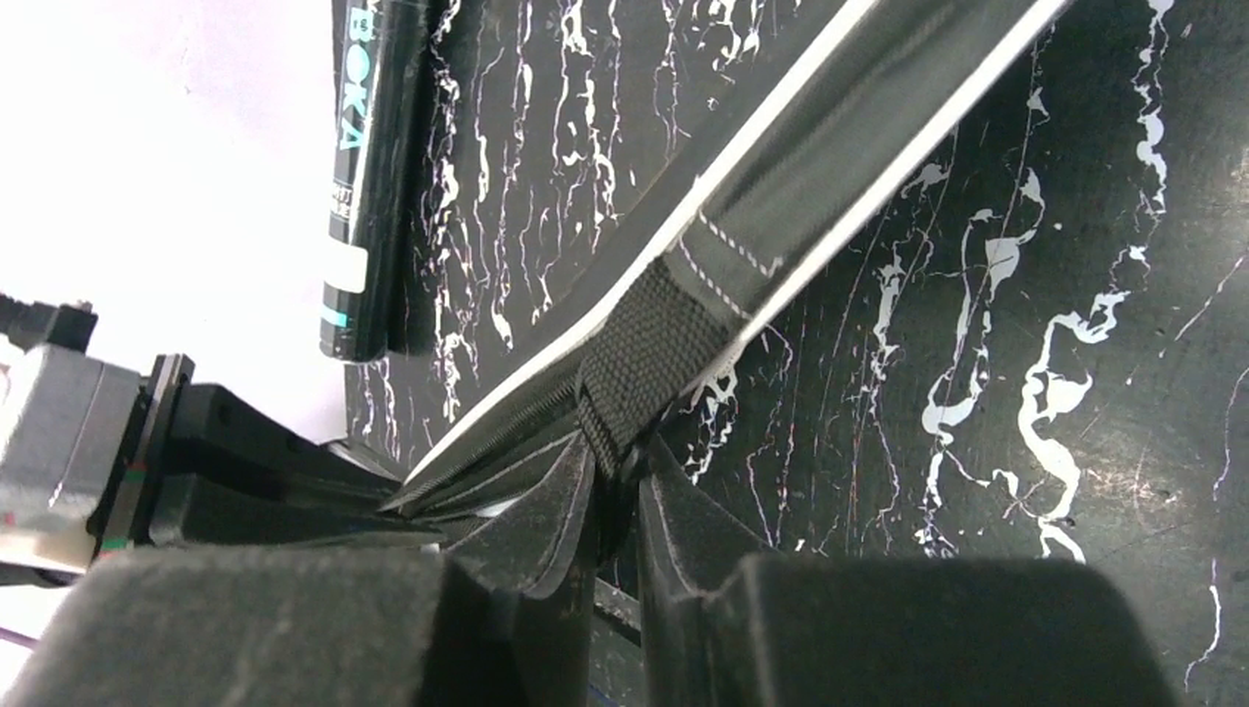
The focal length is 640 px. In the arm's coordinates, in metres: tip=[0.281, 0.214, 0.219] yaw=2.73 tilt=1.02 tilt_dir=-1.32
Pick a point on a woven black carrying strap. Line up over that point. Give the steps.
Woven black carrying strap: pixel (662, 339)
Going straight down, the gripper lands at: (933, 365)
Offset right in the picture ≈ 0.017 m (as if seen from straight overhead; perspective puts the point's pixel left of the landing spot)
Offset up in the picture ≈ 0.026 m
Picture right, in the arm's axes = (cos(yaw), sin(yaw)) = (cos(2.73), sin(2.73)) = (-0.916, 0.400)
Picture up, in the arm's axes = (-sin(yaw), cos(yaw)) = (-0.400, -0.916)
Move = offset right * picture right + offset up * picture up = 0.017 * (-0.916, 0.400) + 0.026 * (-0.400, -0.916) = (-0.026, -0.017) m
New position = tip + move = (0.281, 0.214) + (-0.026, -0.017) = (0.255, 0.197) m
Distance to move = sqrt((-0.026)^2 + (-0.017)^2) = 0.031 m
Lined up already (within 0.02 m)? 0.031 >= 0.02, so no
